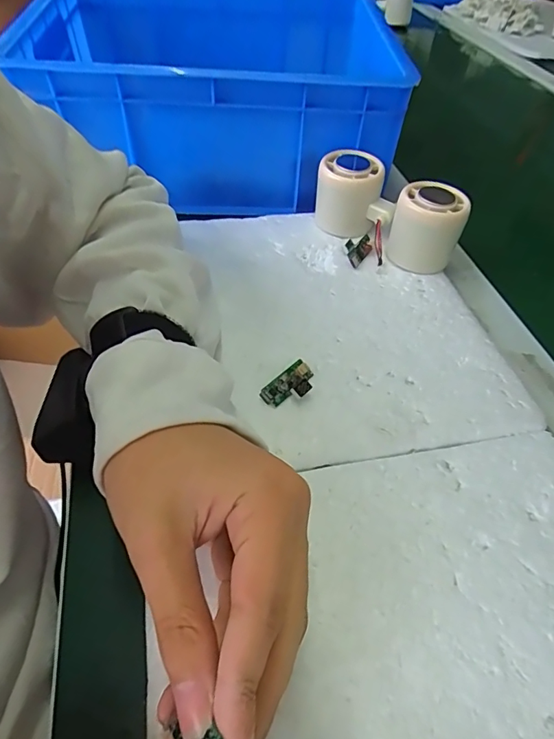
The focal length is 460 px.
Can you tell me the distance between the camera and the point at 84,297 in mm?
291

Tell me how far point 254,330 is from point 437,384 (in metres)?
0.131

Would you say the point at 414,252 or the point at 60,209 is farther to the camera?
the point at 414,252

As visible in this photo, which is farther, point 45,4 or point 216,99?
point 45,4

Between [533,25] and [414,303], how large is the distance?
1.027 meters

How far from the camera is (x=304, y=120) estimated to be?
1.303 ft

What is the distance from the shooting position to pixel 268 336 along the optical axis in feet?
1.076

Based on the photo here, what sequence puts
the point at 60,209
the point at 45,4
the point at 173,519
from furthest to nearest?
the point at 45,4 → the point at 60,209 → the point at 173,519

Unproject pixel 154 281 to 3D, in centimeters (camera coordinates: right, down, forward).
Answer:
(-6.9, -4.9, 26.5)

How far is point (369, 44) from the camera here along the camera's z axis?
0.466 meters

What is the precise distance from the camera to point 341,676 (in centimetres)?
19.2

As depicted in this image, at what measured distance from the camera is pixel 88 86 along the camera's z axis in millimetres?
376

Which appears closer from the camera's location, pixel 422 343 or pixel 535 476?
pixel 535 476

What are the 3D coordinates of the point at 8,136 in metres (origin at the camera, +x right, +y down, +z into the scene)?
(-0.131, -0.114, 0.235)

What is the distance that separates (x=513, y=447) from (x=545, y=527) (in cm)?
5.0

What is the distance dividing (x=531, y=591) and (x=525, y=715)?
0.175 feet

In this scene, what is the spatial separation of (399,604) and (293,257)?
11.17 inches

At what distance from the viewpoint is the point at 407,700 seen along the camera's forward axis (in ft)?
0.615

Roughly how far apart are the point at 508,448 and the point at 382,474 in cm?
8.1

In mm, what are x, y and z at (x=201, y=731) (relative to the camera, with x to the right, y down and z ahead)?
(-24, 116, 145)

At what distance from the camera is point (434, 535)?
0.773 ft

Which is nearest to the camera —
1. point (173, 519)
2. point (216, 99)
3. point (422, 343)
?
point (173, 519)

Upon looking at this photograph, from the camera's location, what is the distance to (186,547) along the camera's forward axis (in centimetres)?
16.9
